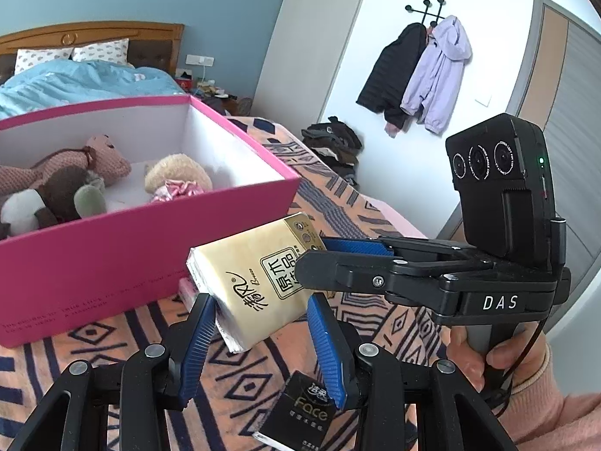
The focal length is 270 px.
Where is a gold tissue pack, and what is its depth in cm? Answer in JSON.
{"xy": [256, 277], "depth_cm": 12.5}
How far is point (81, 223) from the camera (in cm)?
12.3
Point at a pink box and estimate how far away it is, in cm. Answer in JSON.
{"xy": [96, 269], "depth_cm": 15.0}
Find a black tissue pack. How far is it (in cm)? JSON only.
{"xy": [296, 416], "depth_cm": 15.8}
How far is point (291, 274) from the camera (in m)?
0.13
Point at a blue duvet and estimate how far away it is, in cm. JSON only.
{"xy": [57, 86], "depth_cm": 88.5}
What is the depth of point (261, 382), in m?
0.19
